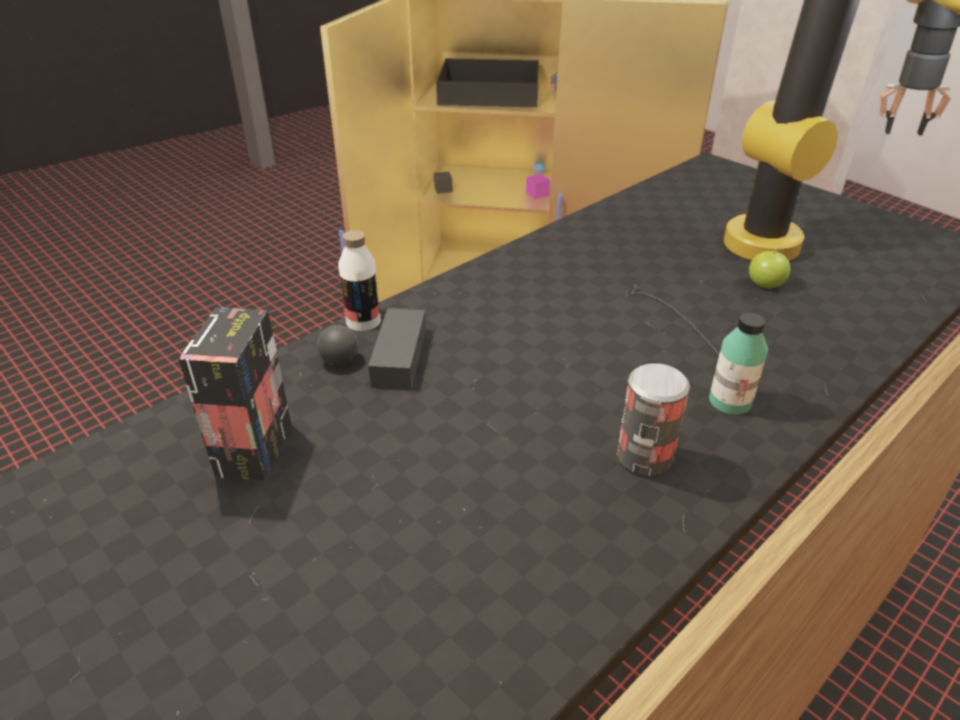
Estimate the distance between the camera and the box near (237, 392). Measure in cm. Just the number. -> 77.5
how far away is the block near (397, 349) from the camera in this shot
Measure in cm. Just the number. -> 100.1
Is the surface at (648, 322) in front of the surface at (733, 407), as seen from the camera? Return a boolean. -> false
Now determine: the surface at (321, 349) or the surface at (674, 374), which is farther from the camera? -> surface at (321, 349)
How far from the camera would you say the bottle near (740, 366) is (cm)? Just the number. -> 90.6
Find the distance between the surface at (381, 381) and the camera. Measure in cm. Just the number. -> 98.6
